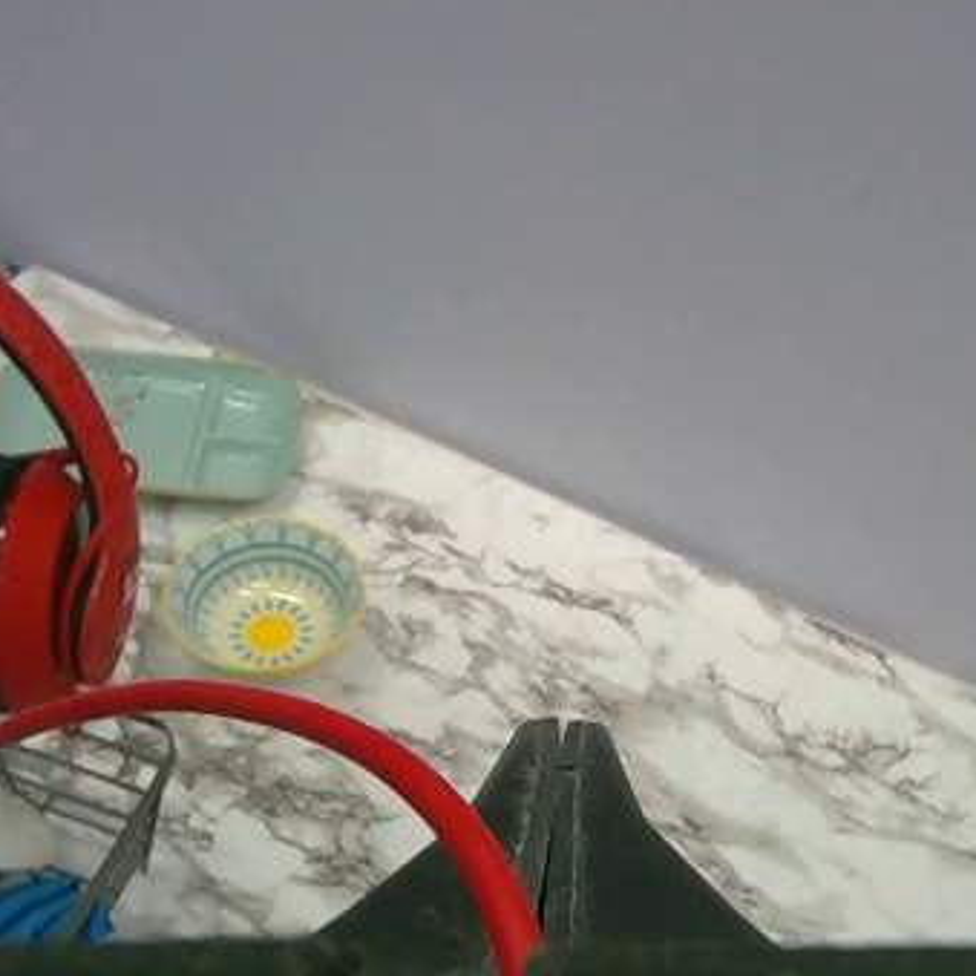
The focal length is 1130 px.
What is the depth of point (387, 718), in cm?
72.5
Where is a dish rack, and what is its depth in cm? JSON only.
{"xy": [93, 781], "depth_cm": 66.6}
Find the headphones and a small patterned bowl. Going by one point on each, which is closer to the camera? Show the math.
Headphones: pixel (30, 562), depth ~ 35.8 cm
Small patterned bowl: pixel (266, 594), depth ~ 75.0 cm
Depths: 35.8 < 75.0
Closer to the camera: headphones
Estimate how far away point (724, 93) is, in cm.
59.9
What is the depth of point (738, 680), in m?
0.791
